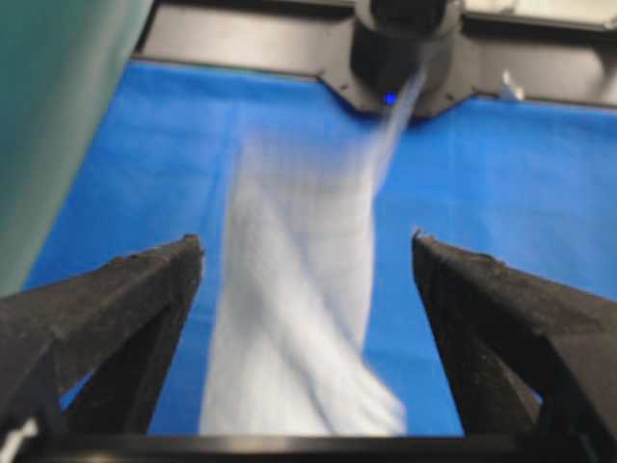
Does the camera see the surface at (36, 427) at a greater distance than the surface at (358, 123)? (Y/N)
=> N.
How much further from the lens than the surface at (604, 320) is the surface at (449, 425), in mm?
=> 412
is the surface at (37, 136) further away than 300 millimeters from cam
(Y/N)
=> Y.
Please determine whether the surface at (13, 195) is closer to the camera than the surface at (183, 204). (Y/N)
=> Y.
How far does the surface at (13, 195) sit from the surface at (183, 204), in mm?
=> 169
